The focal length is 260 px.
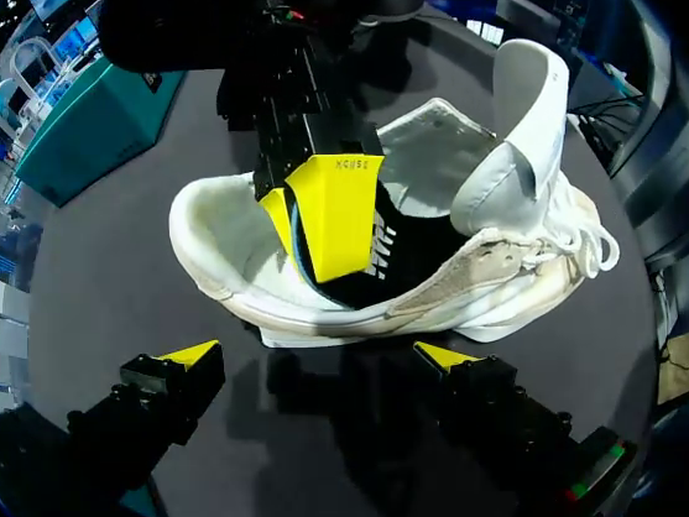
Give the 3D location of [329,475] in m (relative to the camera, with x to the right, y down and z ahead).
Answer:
(-0.008, 0.155, 0.139)

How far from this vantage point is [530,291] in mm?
122

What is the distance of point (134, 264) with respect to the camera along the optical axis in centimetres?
20.8

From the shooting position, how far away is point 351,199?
3.01 inches

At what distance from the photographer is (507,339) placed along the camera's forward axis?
0.163 meters

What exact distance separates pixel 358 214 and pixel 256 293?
5.0 cm

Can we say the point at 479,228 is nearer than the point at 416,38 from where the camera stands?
Yes

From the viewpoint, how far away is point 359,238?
83mm

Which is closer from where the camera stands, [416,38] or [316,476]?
[316,476]

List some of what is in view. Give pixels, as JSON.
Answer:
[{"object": "shoe", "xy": [375, 267]}]

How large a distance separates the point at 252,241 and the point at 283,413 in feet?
0.406

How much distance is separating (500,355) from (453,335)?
43 mm

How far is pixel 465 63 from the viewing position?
11.19 inches

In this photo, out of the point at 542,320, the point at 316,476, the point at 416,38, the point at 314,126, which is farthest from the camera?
the point at 416,38

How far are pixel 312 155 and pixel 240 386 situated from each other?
17.2 centimetres

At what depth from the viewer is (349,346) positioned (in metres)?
0.172

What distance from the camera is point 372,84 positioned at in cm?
26.7

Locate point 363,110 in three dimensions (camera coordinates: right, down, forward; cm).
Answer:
(2.2, -15.8, 25.0)
